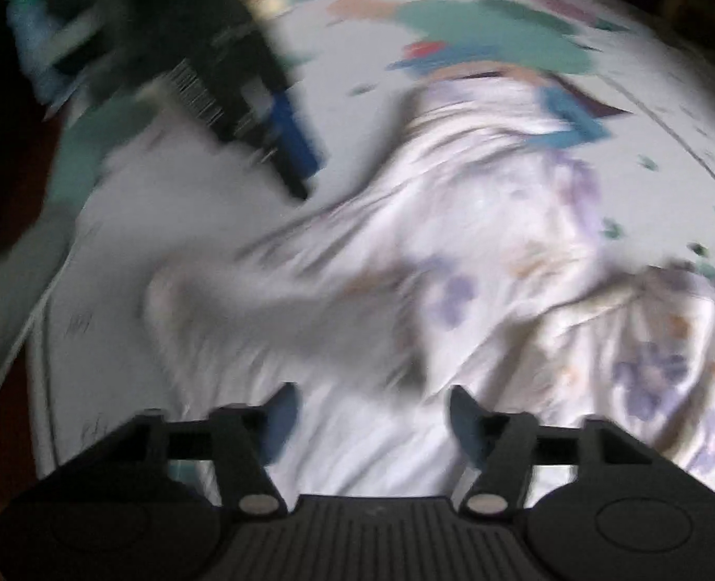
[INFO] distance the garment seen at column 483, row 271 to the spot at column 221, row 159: 281 millimeters
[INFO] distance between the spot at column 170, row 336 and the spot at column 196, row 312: 26 millimeters
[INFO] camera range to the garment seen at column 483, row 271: 267 millimeters
